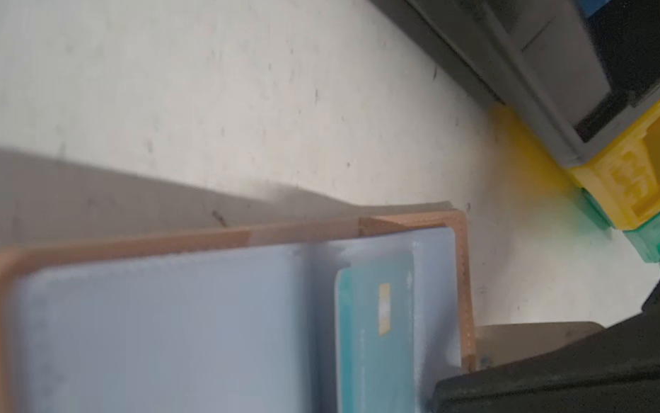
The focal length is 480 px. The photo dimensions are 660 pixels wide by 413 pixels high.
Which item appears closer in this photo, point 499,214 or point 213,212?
point 213,212

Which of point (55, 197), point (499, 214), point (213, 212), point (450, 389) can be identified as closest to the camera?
point (55, 197)

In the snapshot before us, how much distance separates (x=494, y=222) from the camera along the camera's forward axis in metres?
0.198

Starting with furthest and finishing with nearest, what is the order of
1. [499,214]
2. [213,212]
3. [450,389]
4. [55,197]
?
[499,214], [450,389], [213,212], [55,197]

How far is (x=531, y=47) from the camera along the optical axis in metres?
0.127

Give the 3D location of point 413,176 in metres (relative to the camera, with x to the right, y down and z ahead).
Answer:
(0.026, -0.008, 0.147)

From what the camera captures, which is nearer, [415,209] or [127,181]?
[127,181]

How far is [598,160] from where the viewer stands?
0.185m

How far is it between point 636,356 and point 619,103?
3.62 inches

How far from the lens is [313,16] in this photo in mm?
113

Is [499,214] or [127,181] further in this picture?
[499,214]

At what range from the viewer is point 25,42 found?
0.066 m

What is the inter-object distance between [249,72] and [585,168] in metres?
0.142

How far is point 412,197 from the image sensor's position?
146 millimetres

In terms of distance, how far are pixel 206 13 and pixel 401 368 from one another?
3.54 inches

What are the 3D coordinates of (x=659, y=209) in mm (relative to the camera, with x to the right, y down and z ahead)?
(177, 2, 260)

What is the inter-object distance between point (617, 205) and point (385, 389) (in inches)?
6.52

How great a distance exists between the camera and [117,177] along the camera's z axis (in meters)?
0.074

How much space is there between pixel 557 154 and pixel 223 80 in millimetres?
129

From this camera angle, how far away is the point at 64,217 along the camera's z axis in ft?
0.221

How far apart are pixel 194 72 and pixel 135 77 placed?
0.012m

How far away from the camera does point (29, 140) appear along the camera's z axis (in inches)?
2.56

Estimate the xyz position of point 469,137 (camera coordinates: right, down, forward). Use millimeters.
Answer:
(52, -23, 181)
